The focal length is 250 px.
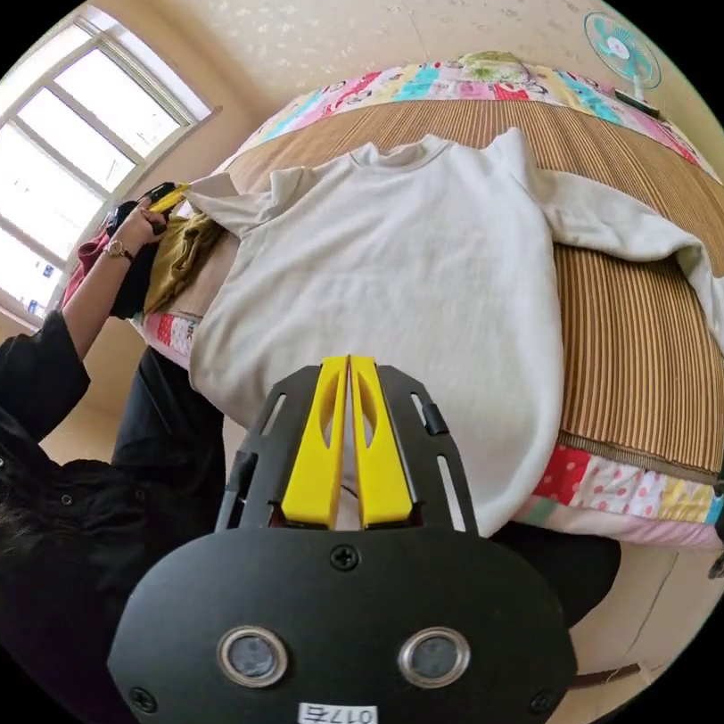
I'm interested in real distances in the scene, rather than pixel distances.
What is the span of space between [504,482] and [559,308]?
0.18m

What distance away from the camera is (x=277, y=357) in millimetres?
314

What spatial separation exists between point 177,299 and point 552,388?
0.73m

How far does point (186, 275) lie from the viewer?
1.634 feet

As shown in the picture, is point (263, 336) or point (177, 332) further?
point (177, 332)

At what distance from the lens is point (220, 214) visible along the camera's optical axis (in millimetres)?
451

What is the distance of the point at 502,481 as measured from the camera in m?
0.20

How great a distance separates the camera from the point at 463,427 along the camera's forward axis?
0.716 feet

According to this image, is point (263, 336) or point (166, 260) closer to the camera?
point (263, 336)

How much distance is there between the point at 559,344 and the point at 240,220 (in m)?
0.60

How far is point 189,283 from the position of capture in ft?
1.65

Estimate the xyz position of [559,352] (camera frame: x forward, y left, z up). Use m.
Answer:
(0.199, -0.192, 0.010)

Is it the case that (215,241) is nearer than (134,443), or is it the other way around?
(134,443)

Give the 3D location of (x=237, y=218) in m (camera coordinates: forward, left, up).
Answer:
(0.458, 0.271, 0.321)

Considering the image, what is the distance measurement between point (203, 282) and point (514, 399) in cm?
61.1

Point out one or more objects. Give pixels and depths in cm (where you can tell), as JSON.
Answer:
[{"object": "ribbed bamboo mat", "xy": [638, 358]}, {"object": "patchwork quilt", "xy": [620, 482]}, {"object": "mustard garment", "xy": [185, 253], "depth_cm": 48.5}, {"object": "white long sleeve", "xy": [399, 287]}]

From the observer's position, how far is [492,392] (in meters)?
0.22

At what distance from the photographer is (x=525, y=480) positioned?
0.19m
